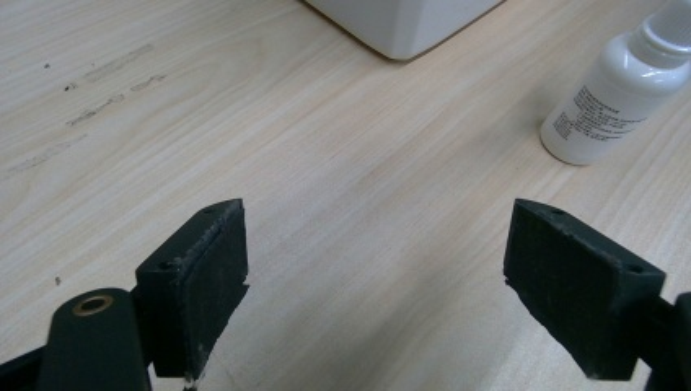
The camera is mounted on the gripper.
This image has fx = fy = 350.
In this picture, how far from the camera is the spot at 331,197? Measure in centimetres. Round it. Just the number. -> 16
Estimate depth: the spot at 74,267. Measure in centimetres. Round it. Just the number. -> 14
How far away from the viewer does the spot at 326,142 sit? Measure in centimetres. Round it. Just the number. -> 17
Check whether the distance from the camera to the spot at 668,264 exceeds 8.4 cm. Write 1 for yes and 0 for no. -> 1
